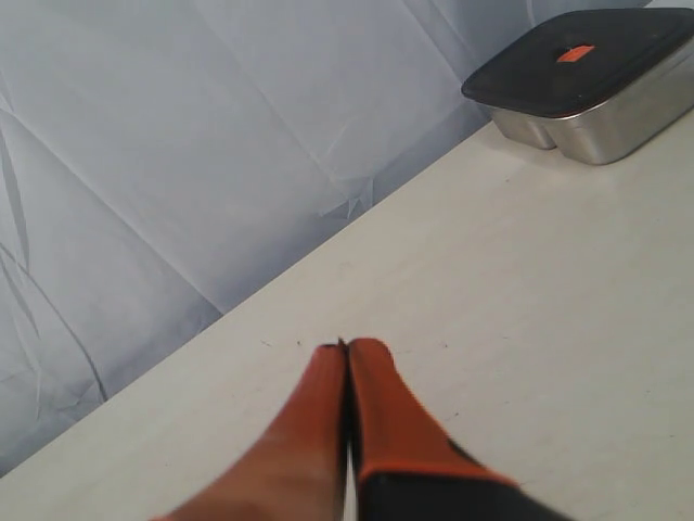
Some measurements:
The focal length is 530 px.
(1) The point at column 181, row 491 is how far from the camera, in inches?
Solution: The point at column 181, row 491 lies at roughly 17.9 inches from the camera.
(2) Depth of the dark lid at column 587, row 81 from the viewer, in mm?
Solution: The dark lid at column 587, row 81 has a depth from the camera of 439 millimetres.
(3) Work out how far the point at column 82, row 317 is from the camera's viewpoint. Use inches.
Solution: Looking through the camera, the point at column 82, row 317 is about 29.7 inches away.
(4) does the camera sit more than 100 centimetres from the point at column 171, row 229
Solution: nope
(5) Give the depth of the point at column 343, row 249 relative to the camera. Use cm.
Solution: The point at column 343, row 249 lies at roughly 62.1 centimetres from the camera.
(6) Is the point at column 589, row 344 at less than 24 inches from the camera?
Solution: yep
